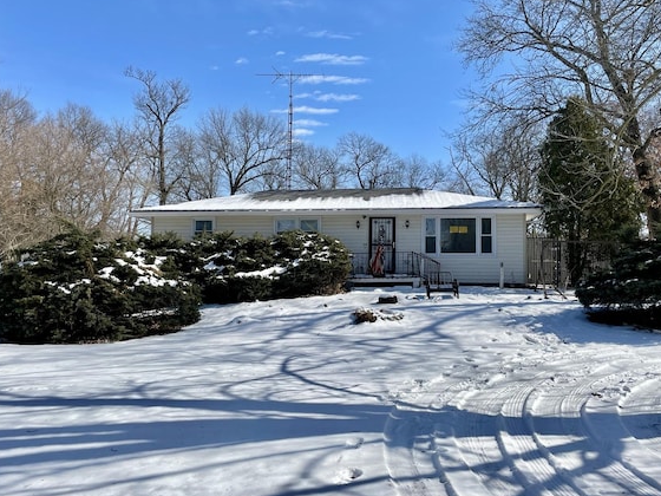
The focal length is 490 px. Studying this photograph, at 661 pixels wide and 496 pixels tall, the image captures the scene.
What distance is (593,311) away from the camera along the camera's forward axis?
10747 millimetres

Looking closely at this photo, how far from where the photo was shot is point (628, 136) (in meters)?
16.4

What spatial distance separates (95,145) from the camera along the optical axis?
107 ft

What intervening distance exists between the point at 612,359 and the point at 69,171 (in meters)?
27.3

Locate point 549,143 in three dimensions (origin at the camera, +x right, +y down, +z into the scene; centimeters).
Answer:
(870, -414, 1968)

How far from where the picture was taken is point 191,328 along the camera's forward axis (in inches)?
397

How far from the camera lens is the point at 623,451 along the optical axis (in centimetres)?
353

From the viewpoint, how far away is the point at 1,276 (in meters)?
8.56

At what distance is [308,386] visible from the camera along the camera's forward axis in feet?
17.9

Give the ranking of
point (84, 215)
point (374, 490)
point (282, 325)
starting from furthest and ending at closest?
point (84, 215), point (282, 325), point (374, 490)

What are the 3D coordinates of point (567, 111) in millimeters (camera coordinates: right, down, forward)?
(8704, -5008, 18263)

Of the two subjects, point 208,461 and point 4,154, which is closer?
point 208,461

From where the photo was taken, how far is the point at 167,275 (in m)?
10.1

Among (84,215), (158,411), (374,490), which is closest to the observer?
(374,490)

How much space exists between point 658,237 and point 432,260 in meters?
6.87

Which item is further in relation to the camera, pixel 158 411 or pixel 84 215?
pixel 84 215

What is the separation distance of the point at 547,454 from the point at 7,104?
26.7 metres

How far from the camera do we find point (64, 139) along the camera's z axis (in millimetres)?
27092

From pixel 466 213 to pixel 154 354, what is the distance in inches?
483

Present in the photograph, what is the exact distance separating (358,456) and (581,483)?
1.43m

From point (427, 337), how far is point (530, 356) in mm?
1810

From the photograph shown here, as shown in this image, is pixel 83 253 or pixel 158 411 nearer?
pixel 158 411

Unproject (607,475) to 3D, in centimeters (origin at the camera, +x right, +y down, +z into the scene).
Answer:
(178, 147, 315)
